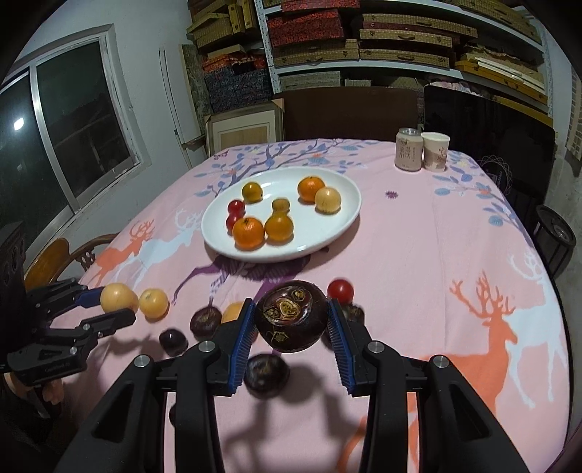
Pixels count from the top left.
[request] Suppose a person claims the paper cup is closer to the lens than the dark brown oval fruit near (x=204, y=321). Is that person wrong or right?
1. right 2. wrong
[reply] 2
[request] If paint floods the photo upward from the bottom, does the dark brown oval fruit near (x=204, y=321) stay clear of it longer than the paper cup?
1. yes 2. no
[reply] 2
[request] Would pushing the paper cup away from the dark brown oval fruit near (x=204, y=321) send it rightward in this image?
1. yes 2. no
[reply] 1
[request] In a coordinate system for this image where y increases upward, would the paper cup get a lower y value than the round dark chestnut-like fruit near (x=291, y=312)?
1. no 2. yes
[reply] 1
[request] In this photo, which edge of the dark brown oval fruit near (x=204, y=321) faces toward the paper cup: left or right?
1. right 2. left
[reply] 1
